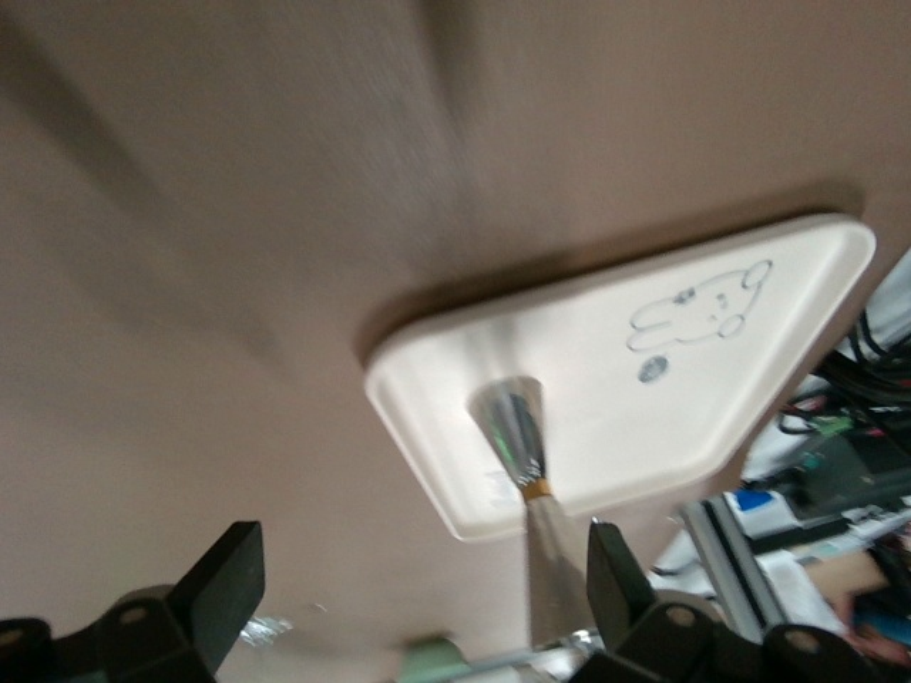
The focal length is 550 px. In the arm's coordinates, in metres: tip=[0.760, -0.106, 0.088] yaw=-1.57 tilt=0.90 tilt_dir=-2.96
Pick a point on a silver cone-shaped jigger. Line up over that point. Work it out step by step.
Silver cone-shaped jigger: at (504, 409)
Where the gripper would land: (376, 320)
Error right in the image ≈ 0.052 m
Error up in the image ≈ -0.074 m
Image right, in the arm's axes = (cos(yaw), sin(yaw)) = (cos(-1.57), sin(-1.57)) = (0.001, -1.000)
Image up, in the arm's axes = (-sin(yaw), cos(yaw)) = (1.000, 0.001)
Move = error right × image right + error up × image up = 0.052 × (0.001, -1.000) + (-0.074) × (1.000, 0.001) = (-0.074, -0.052) m
New position = tip + move = (0.760, -0.106) + (-0.074, -0.052) = (0.686, -0.158) m
Length of the move = √((-0.074)² + (-0.052)²) = 0.090 m
Lined up already (within 0.02 m)? 0.090 ≥ 0.02, so no
